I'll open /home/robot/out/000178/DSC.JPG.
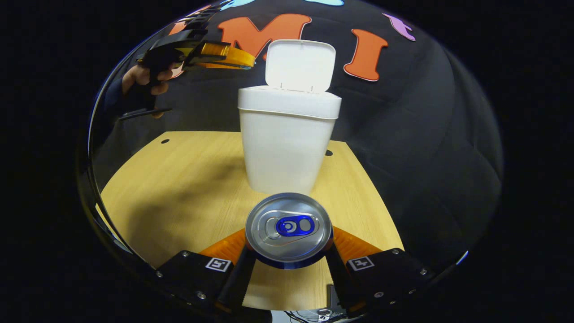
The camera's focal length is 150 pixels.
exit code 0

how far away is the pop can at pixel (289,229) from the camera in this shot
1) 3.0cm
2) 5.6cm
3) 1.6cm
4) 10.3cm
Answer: 4
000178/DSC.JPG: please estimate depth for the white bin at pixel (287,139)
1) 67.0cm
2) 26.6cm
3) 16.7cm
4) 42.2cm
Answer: 2
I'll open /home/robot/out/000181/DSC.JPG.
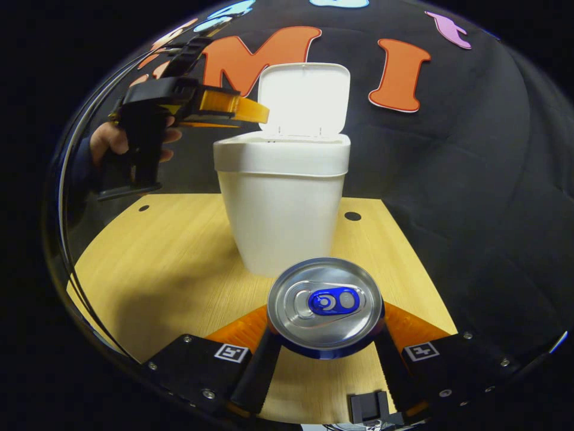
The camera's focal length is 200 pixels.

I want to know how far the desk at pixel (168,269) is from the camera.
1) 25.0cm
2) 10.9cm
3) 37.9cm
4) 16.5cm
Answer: 3
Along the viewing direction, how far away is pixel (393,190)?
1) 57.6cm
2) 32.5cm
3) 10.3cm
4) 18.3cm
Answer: 1
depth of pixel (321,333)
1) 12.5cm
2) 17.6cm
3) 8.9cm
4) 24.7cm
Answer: 3
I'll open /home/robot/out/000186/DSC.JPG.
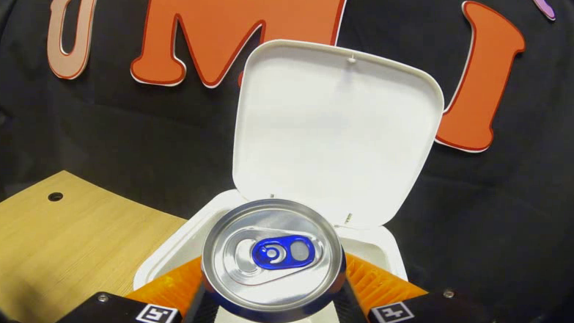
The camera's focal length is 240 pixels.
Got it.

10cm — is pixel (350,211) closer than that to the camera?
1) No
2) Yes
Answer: 1
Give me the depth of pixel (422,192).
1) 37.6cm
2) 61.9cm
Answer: 1
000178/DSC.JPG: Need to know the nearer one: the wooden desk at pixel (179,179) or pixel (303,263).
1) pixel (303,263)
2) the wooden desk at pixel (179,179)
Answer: 1
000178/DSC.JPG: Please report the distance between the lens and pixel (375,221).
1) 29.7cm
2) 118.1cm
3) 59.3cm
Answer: 1
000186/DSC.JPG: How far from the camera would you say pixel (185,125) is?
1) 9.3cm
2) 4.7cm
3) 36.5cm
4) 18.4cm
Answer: 3
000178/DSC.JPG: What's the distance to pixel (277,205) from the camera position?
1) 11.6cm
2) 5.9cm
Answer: 1
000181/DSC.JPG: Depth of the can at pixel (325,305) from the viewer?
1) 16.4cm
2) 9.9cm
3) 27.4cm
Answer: 2
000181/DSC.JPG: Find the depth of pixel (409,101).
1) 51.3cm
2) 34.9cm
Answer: 2
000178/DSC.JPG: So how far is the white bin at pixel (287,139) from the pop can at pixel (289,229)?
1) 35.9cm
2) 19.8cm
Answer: 2
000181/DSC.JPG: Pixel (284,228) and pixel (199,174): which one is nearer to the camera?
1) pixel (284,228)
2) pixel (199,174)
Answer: 1
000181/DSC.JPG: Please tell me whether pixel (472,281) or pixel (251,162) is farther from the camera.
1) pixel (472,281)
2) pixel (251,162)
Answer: 1
